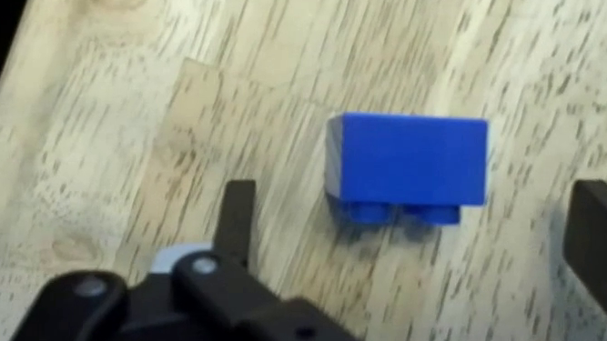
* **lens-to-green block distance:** green block not visible
* **estimated depth of the spot at pixel (x=389, y=157):** 14.8 cm
* **blue block (x, y):** (x=411, y=160)
